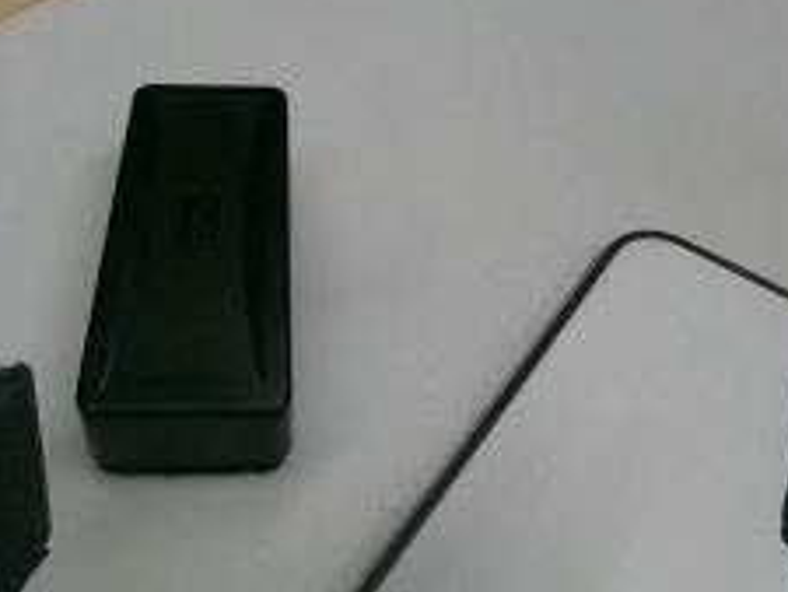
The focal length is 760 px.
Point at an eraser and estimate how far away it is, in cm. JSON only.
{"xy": [187, 274], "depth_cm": 19.6}
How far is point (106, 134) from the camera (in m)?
0.27
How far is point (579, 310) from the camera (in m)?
0.23
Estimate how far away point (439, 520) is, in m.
0.19
